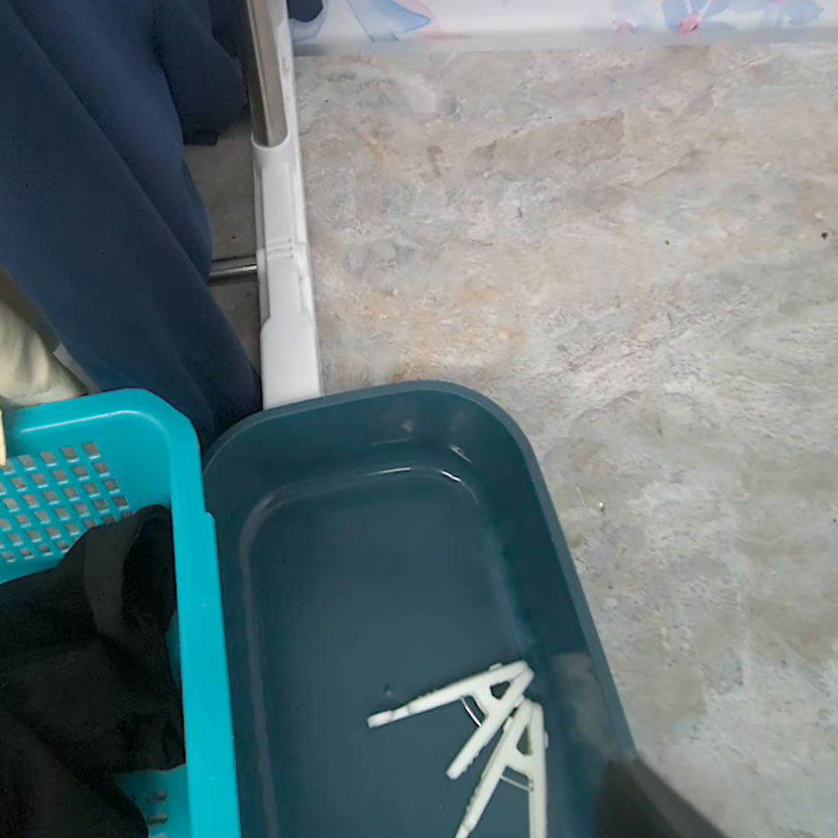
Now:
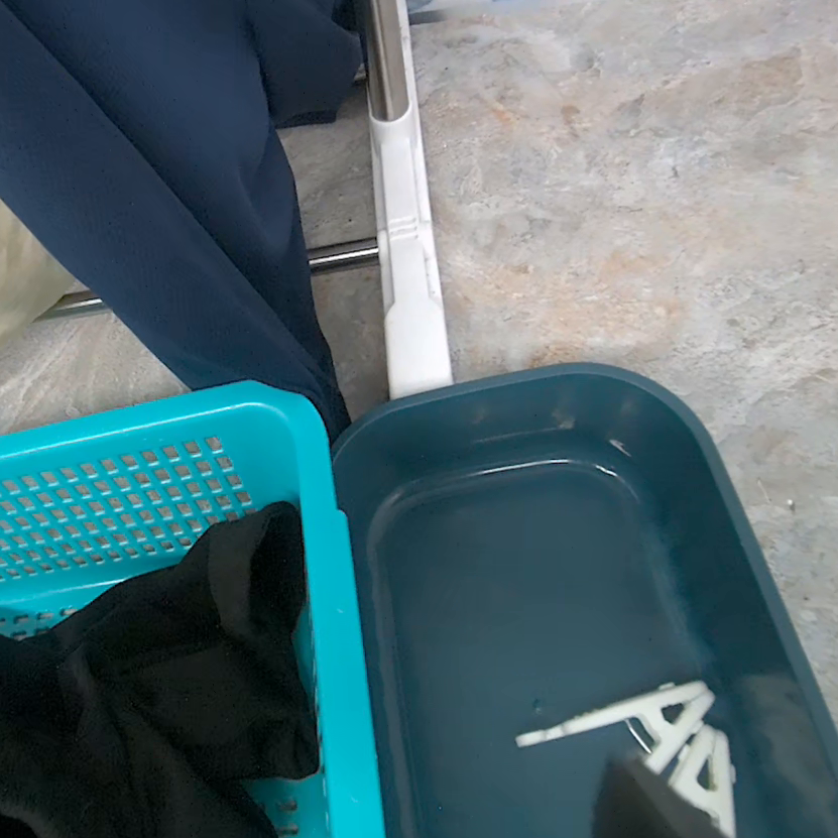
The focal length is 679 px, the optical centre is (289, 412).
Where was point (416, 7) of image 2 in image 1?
[301, 40]
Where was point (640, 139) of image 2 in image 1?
[492, 181]
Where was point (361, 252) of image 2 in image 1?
[242, 268]
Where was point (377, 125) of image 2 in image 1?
[258, 149]
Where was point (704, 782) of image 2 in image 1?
[522, 748]
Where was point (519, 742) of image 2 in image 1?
[371, 723]
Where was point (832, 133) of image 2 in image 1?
[646, 188]
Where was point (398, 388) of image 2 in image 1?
[271, 399]
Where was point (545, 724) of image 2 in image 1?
[393, 705]
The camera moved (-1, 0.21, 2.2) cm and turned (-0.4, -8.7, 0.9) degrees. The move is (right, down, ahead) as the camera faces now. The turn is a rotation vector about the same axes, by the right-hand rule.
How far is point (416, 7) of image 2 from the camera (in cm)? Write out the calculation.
Match in image 1: (301, 40)
Lens distortion: small, but non-square pixels can throw off triangulation
Estimated depth ≈ 53.5 cm
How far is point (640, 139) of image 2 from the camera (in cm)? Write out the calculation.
Match in image 1: (492, 181)
Lens distortion: small, but non-square pixels can throw off triangulation
Estimated depth ≈ 42.0 cm
